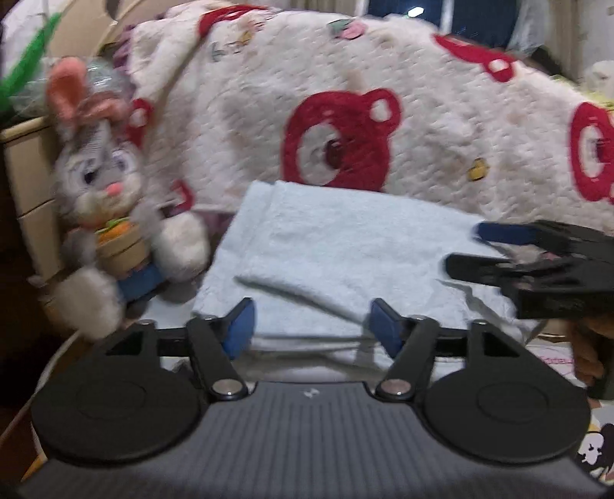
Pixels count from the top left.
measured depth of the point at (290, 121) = 477 mm
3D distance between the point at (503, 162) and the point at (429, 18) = 2086 mm
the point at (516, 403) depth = 45 mm
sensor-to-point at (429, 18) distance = 1603 mm
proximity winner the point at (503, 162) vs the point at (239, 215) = the point at (239, 215)
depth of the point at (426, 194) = 469 mm
